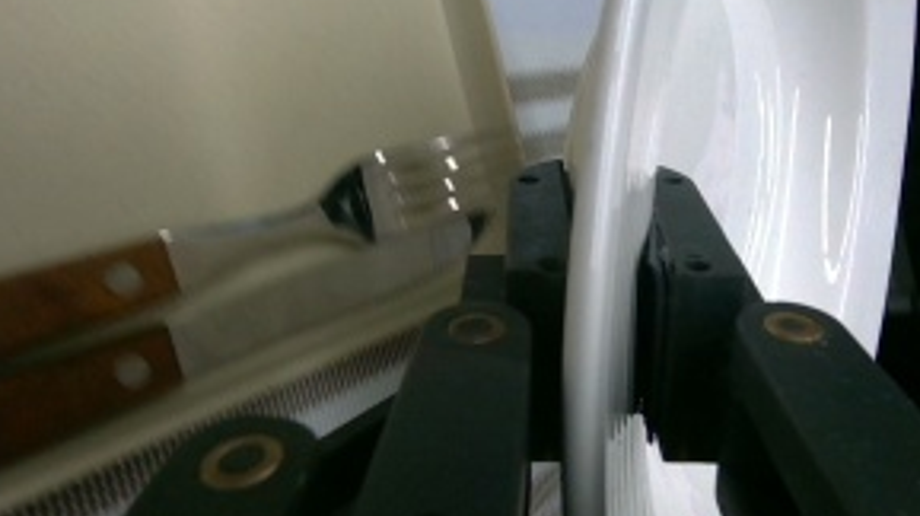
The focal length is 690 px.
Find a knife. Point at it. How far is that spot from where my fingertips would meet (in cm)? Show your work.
Where the fingertips would meet: pixel (590, 230), depth: about 11.2 cm
Knife: pixel (71, 383), depth: about 13.1 cm
Forward = object depth - fingertip depth = 13.1 - 11.2 = 1.9 cm
Right of the fingertips: about -9.8 cm
Down from the fingertips: about 3.1 cm
Total distance = sqrt(forward^2 + right^2 + down^2) = sqrt(1.9^2 + (-9.8)^2 + 3.1^2) = 10.5 cm
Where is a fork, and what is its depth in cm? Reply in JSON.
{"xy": [418, 186], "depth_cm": 20.9}
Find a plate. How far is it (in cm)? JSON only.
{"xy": [746, 74], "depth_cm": 18.5}
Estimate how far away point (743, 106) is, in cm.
18.5
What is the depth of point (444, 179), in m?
0.217
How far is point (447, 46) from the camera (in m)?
0.227
